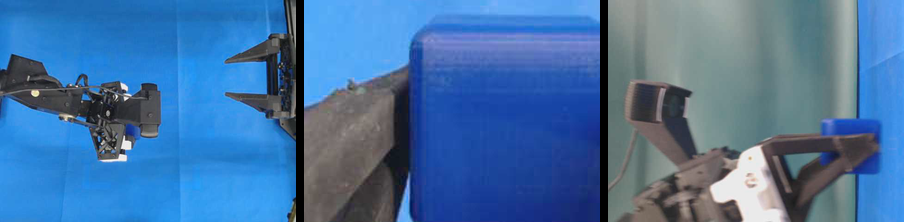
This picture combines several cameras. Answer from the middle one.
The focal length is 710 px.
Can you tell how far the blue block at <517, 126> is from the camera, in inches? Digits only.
5.0

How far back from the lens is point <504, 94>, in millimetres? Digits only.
127

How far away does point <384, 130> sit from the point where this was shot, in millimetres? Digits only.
129

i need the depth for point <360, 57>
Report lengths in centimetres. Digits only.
27.5

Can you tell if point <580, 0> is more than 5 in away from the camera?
Yep.

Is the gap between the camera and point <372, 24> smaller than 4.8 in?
Nope.

